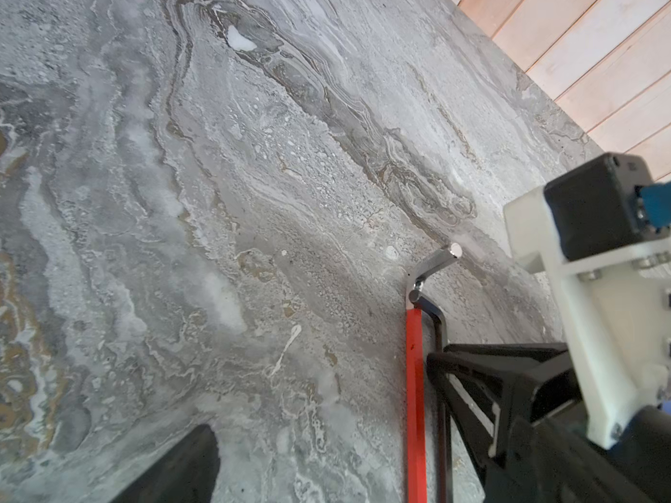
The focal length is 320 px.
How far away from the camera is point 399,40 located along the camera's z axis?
333 mm

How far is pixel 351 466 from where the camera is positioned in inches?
6.74

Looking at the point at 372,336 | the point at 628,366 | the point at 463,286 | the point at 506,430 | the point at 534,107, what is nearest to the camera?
the point at 628,366

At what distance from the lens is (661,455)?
0.312 ft

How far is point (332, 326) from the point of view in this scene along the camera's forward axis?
0.640 feet

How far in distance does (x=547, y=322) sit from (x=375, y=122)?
0.741 feet

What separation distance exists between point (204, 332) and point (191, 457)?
0.295 ft

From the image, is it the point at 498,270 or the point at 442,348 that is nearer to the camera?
the point at 442,348

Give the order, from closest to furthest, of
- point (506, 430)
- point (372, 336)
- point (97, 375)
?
point (506, 430) → point (97, 375) → point (372, 336)

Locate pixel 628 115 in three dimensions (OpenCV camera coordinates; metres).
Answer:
(0.446, -0.194, 0.441)

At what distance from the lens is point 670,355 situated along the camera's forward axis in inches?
3.90

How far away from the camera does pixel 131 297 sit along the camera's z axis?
16.6 centimetres

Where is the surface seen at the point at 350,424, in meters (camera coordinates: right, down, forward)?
(0.009, 0.089, 0.179)

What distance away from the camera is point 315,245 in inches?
8.31

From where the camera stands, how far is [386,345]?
0.203 meters

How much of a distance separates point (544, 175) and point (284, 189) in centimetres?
31.6

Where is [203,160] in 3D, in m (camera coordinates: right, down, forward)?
(-0.076, -0.050, 0.204)

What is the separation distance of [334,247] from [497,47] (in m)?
0.411

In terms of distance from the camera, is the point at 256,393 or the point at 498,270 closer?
the point at 256,393

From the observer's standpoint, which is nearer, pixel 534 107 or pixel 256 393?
pixel 256 393

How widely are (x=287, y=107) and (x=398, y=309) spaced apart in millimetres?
157

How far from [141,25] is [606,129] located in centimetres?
60.2

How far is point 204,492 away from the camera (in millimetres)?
93
